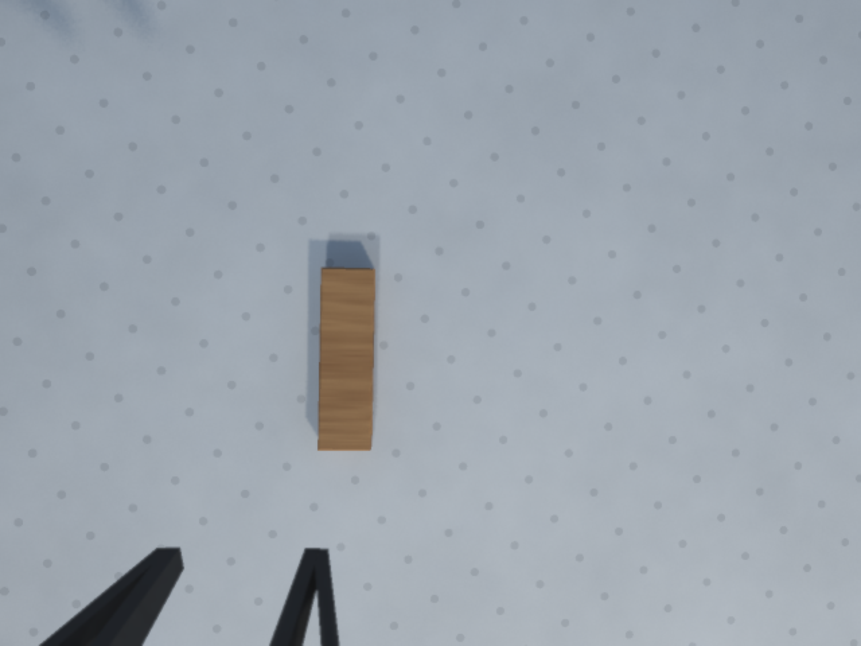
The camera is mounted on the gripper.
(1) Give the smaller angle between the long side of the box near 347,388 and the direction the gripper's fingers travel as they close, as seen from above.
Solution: 89°
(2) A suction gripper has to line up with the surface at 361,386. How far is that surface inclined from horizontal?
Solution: 0°
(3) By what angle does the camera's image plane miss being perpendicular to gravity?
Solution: 3°
